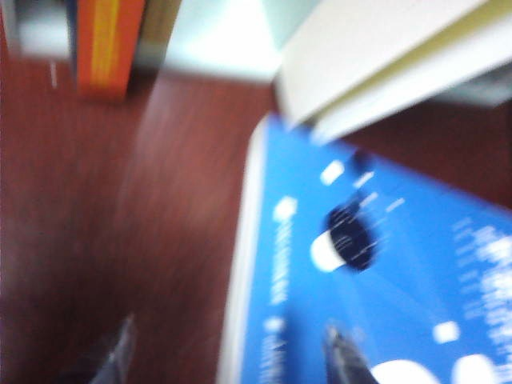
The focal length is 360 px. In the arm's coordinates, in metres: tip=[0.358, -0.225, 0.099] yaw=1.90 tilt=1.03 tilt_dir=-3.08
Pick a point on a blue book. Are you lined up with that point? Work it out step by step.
Blue book: pixel (374, 303)
Spot straight below the gripper: (181, 349)
Offset right in the picture ~ 0.084 m
Offset up in the picture ~ 0.023 m
Picture right, in the arm's axes = (cos(yaw), sin(yaw)) = (cos(1.90), sin(1.90)) = (-0.323, 0.946)
Picture up, in the arm's axes = (-sin(yaw), cos(yaw)) = (-0.946, -0.323)
Move = offset right * picture right + offset up * picture up = 0.084 * (-0.323, 0.946) + 0.023 * (-0.946, -0.323) = (-0.049, 0.072) m
New position = tip + move = (0.358, -0.225) + (-0.049, 0.072) = (0.309, -0.153) m
Length of the move = sqrt((-0.049)**2 + 0.072**2) = 0.087 m
Lined up (within 0.02 m)? 0.087 >= 0.02, so no
